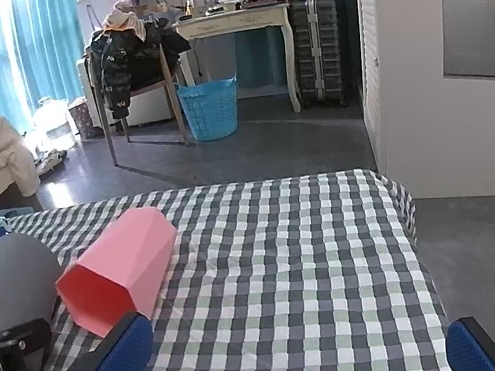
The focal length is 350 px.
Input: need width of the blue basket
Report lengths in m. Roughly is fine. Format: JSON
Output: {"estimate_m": 0.3}
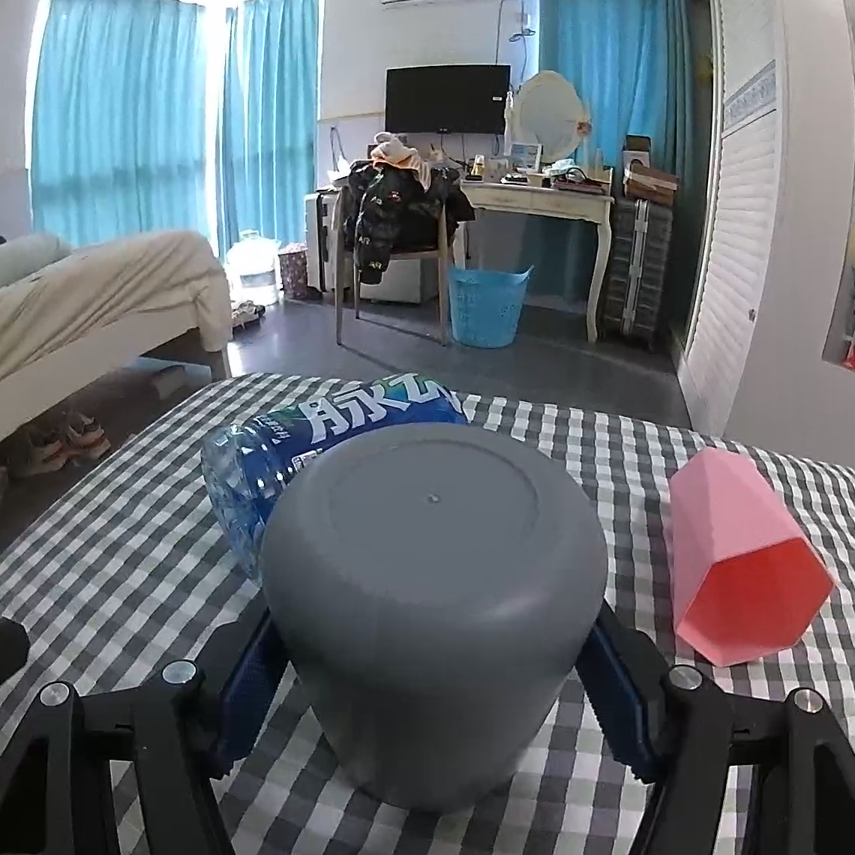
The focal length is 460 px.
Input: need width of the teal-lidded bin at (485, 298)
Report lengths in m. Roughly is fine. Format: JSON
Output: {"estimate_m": 0.3}
